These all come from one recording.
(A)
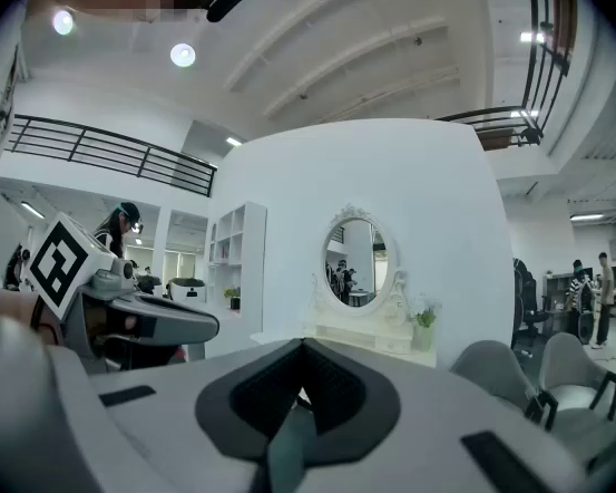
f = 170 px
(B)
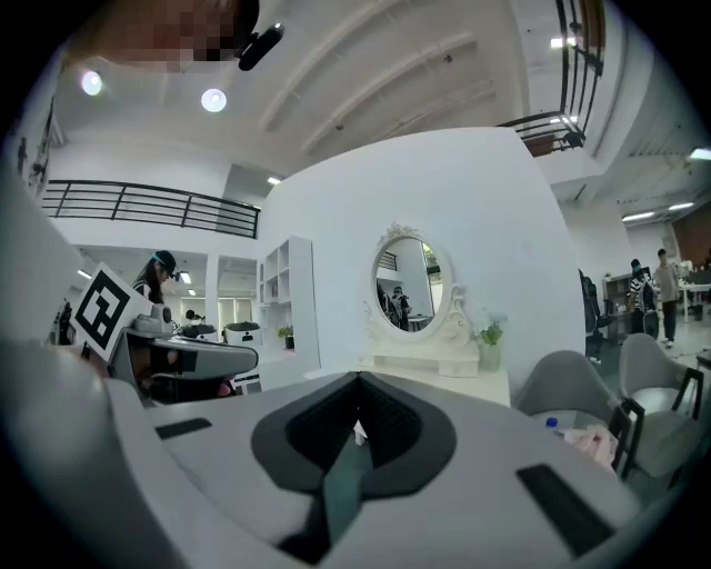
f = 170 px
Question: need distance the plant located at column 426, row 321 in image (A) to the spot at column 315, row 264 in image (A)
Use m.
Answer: 0.719

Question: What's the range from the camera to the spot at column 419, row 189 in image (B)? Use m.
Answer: 0.824

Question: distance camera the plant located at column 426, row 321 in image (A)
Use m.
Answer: 0.701

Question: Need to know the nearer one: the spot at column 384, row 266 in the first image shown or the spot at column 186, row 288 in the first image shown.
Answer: spot at column 384, row 266 in the first image shown

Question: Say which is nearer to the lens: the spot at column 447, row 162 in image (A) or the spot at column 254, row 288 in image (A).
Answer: spot at column 447, row 162 in image (A)

